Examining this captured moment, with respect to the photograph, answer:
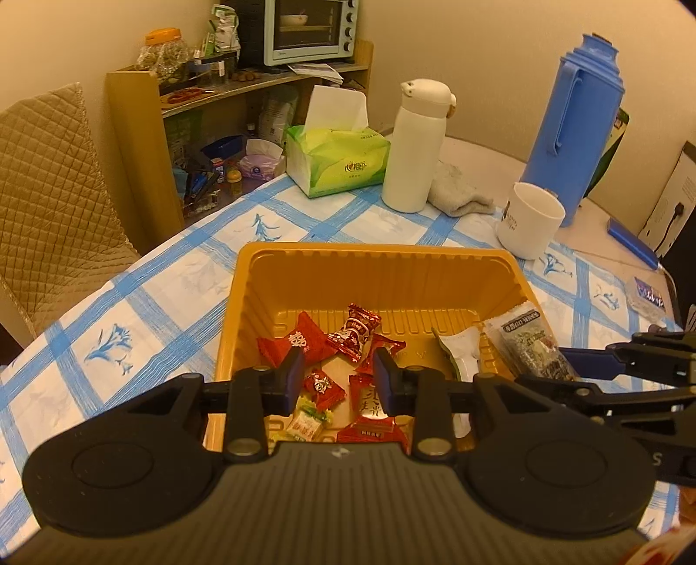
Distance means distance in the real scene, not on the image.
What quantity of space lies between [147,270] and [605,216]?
0.892 meters

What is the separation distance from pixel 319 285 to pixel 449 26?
3.683 ft

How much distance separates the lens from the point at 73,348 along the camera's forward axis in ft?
0.830

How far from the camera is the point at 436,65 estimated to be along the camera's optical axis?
980mm

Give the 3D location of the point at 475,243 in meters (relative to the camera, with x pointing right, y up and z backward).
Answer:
(0.189, 0.044, -0.424)

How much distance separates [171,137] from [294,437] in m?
1.130

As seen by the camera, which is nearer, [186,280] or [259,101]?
[186,280]

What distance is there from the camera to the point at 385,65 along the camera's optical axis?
3.595 feet

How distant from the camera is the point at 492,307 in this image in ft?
1.027

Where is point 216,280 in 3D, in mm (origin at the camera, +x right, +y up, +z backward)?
(-135, -6, -341)

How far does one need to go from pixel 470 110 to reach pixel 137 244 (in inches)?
54.15

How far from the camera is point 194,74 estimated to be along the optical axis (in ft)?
2.487

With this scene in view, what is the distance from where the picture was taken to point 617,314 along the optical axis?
351mm

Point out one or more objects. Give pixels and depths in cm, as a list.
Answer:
- white flask [415, 145]: 38.9 cm
- green tissue box [337, 158]: 43.4 cm
- white sachet [463, 352]: 27.3 cm
- grey cloth [460, 191]: 47.0 cm
- toaster oven [311, 31]: 92.7 cm
- blue thermos jug [573, 126]: 37.7 cm

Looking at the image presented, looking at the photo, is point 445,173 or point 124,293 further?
point 445,173

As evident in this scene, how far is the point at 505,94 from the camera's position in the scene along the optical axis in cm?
89.8

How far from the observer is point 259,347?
10.10 inches
